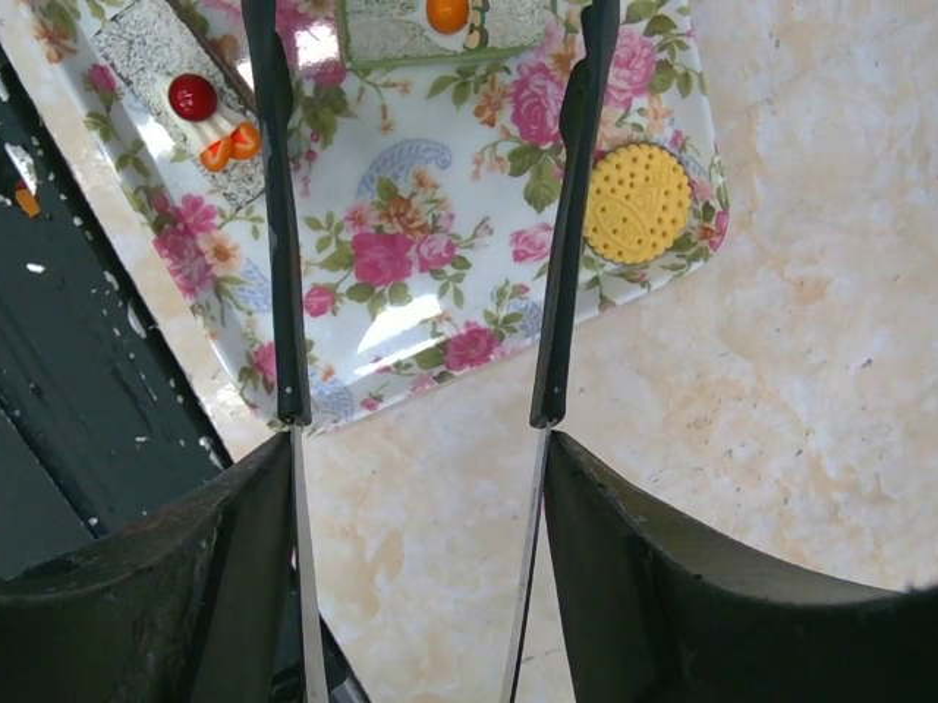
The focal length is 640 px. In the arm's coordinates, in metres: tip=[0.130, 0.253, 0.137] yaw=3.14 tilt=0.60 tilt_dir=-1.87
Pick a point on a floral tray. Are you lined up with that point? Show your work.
Floral tray: at (424, 145)
Where the gripper would land if lowered straight down: (370, 321)
Offset right in the picture ~ 0.022 m
Offset up in the picture ~ 0.069 m
Picture right, in the arm's axes = (cos(yaw), sin(yaw)) = (cos(3.14), sin(3.14)) = (-1.000, 0.002)
Picture up, in the arm's axes = (-sin(yaw), cos(yaw)) = (-0.002, -1.000)
Move = offset right * picture right + offset up * picture up = 0.022 * (-1.000, 0.002) + 0.069 * (-0.002, -1.000) = (-0.022, -0.069) m
New position = tip + move = (0.130, 0.253) + (-0.022, -0.069) = (0.108, 0.184) m
Distance to move = sqrt((-0.022)**2 + (-0.069)**2) = 0.072 m
Lined up (within 0.02 m)? 0.072 >= 0.02, so no
